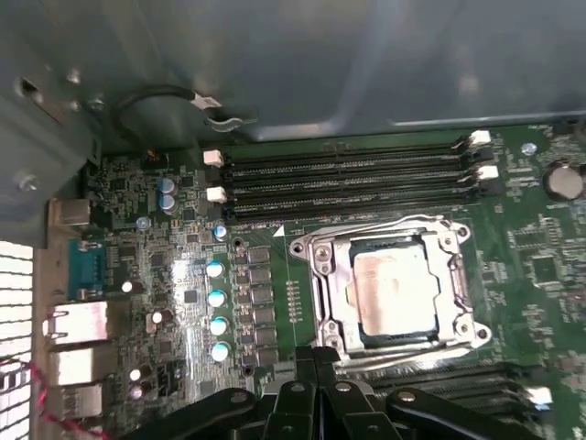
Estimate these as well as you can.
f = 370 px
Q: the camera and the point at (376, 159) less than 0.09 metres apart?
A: No.
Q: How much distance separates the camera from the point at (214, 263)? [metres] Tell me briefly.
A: The camera is separated from the point at (214, 263) by 0.186 metres.
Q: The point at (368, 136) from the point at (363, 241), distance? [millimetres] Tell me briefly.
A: A string stretched from the point at (368, 136) to the point at (363, 241) would measure 63 millimetres.
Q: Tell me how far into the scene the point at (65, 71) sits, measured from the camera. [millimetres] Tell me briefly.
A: The point at (65, 71) lies at roughly 131 millimetres from the camera.
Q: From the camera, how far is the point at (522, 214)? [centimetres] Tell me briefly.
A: From the lens, the point at (522, 214) is about 21.0 centimetres away.
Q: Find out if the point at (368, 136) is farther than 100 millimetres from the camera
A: Yes.
